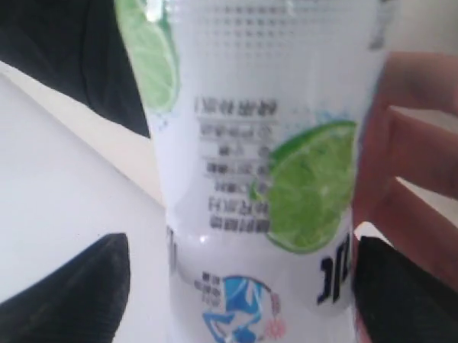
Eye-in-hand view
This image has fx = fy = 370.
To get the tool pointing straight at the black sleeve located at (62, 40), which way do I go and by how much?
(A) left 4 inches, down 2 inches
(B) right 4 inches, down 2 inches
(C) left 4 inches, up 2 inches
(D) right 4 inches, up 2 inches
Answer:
C
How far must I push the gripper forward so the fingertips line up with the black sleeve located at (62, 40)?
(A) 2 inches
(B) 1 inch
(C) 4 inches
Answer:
C
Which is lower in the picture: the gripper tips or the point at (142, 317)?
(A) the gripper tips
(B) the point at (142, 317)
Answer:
B
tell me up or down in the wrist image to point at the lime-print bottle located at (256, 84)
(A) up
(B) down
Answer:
A
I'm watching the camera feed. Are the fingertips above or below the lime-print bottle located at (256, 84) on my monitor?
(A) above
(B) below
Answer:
B
